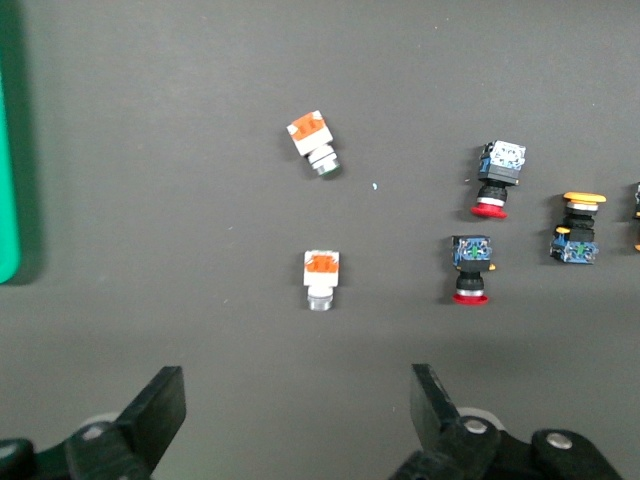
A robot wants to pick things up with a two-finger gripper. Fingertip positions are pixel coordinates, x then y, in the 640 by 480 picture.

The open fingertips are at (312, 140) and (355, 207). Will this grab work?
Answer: No

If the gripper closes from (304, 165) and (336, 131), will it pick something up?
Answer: Yes

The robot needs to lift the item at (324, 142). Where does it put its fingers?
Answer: [[292, 158], [340, 134]]

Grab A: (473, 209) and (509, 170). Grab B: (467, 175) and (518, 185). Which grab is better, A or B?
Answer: B

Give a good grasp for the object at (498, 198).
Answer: [[485, 220], [500, 138]]

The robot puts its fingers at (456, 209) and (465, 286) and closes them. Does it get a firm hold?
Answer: No

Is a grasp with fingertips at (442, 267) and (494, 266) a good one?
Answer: Yes

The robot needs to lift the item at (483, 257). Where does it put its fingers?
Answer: [[432, 270], [504, 265]]

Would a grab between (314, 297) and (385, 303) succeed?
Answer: No

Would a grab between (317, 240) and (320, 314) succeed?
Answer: Yes

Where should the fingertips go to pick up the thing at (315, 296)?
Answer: [[296, 277], [345, 278]]

